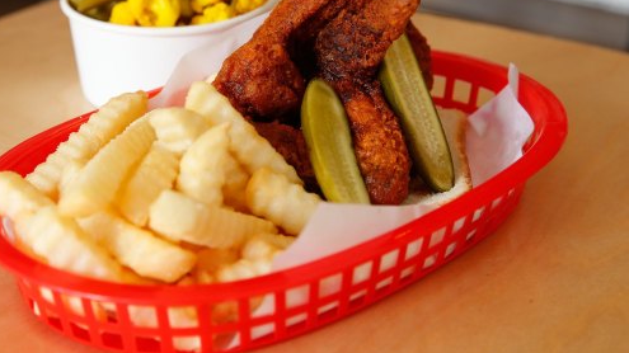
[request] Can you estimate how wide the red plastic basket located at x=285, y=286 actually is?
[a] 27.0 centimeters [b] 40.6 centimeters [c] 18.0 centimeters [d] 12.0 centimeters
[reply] d
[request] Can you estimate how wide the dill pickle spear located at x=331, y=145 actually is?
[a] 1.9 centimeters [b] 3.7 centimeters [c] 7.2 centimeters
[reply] a
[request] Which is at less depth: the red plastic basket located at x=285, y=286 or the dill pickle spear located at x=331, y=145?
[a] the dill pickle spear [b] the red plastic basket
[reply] b
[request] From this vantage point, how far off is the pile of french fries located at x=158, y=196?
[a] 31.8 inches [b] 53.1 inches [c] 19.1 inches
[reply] c
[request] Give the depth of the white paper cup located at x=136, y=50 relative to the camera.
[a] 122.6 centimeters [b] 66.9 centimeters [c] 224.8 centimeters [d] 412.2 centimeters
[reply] b
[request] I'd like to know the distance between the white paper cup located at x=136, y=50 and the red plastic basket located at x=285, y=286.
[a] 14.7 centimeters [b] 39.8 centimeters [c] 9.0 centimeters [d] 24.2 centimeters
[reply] d
